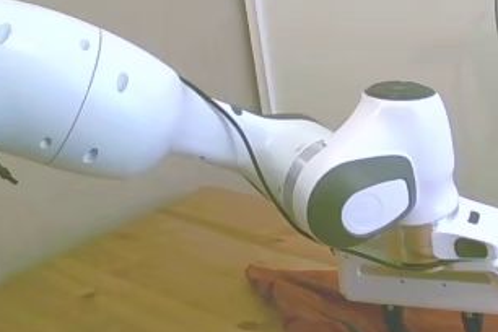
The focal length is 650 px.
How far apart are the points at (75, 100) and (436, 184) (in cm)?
34.3
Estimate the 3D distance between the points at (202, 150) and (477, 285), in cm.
31.0
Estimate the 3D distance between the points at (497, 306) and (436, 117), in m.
0.215
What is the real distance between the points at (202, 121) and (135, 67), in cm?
15.2
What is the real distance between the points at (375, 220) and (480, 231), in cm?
12.4
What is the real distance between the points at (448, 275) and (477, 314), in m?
0.056
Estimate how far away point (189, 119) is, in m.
0.588
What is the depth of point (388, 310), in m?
0.730
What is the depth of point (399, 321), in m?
0.731
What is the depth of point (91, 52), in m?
0.450
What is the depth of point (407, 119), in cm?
59.3
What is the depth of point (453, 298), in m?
0.681
